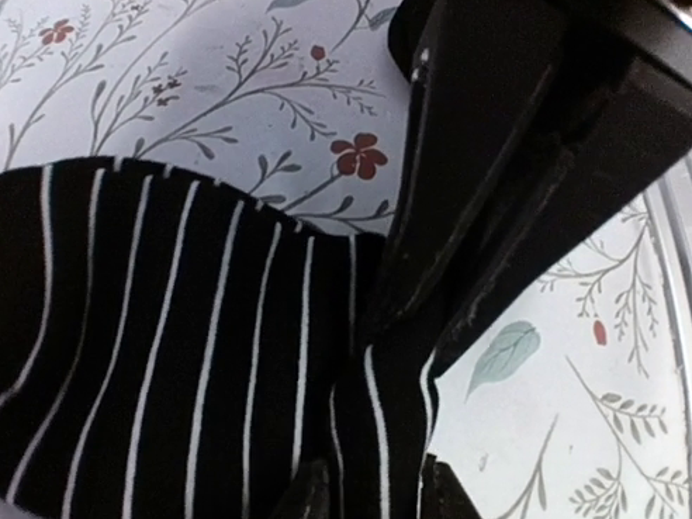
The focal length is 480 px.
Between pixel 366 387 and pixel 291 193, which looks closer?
pixel 366 387

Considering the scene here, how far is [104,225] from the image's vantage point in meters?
0.099

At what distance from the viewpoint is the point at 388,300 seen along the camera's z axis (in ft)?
0.306

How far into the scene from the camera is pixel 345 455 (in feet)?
0.287

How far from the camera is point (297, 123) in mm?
145

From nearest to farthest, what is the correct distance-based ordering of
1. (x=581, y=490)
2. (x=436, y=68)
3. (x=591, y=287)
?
(x=436, y=68)
(x=581, y=490)
(x=591, y=287)

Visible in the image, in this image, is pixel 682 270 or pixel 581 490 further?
pixel 682 270

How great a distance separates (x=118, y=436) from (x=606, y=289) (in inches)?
5.83

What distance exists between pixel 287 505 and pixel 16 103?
0.468 ft

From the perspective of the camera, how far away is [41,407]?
0.276ft

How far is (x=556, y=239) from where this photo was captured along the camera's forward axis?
80mm

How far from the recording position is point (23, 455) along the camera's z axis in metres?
0.079

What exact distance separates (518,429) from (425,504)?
50 mm

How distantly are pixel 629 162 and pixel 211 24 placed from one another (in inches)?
5.85

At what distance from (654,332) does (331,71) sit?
0.480 feet

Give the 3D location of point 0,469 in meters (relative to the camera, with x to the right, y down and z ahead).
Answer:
(-0.071, 0.044, 0.075)

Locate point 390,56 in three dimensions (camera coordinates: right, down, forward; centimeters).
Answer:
(1.6, -7.6, 16.9)

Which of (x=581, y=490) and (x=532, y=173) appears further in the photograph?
(x=581, y=490)

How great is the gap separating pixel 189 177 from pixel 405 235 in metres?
0.057

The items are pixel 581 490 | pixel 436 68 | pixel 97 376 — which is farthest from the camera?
pixel 581 490

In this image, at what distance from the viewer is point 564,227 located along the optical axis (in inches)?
3.07

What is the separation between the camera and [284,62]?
156mm

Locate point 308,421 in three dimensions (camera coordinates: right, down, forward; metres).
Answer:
(-0.008, 0.035, 0.100)
